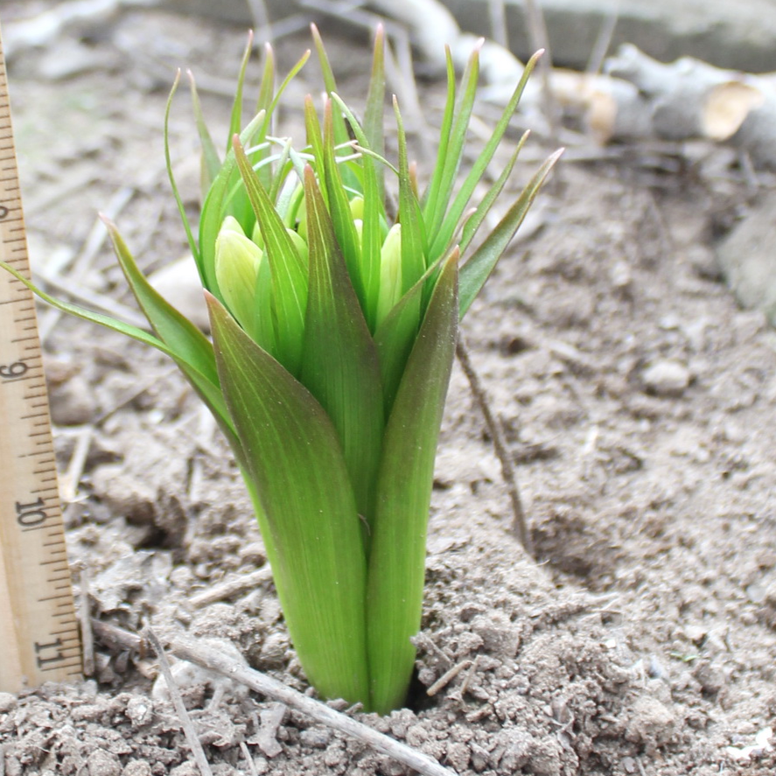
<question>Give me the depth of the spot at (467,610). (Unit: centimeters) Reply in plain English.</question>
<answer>The depth of the spot at (467,610) is 27.6 centimeters.</answer>
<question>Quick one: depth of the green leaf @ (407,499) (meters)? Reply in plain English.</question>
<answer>Seen from the camera, the green leaf @ (407,499) lies at a depth of 0.244 meters.</answer>
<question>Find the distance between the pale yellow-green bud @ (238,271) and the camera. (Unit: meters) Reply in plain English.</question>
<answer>The distance from the camera to the pale yellow-green bud @ (238,271) is 0.229 meters.</answer>
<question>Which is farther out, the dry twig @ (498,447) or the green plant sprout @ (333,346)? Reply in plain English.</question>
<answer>Of the dry twig @ (498,447) and the green plant sprout @ (333,346), the one with the larger depth is the dry twig.</answer>
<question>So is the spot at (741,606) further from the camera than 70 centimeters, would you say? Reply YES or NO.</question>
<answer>NO.</answer>
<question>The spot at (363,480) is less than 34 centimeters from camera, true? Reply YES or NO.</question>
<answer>YES.</answer>
